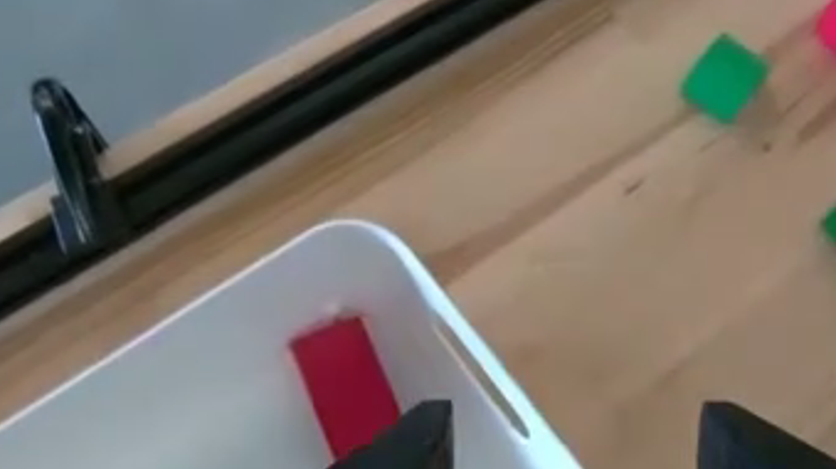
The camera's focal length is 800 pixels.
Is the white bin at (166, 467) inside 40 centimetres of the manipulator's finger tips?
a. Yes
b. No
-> a. Yes
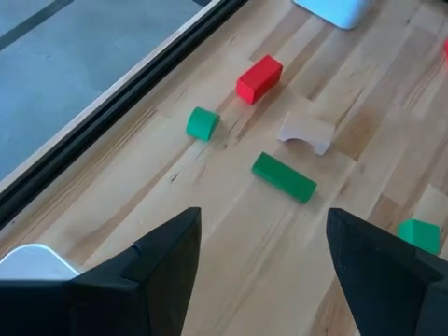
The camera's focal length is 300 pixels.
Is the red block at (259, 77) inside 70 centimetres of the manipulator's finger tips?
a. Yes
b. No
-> a. Yes
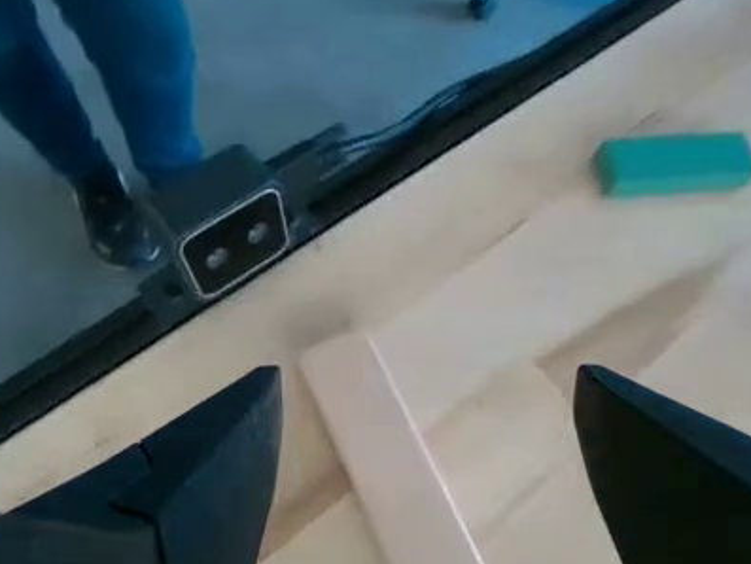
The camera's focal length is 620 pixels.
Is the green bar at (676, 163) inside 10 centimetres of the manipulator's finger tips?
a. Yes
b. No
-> b. No
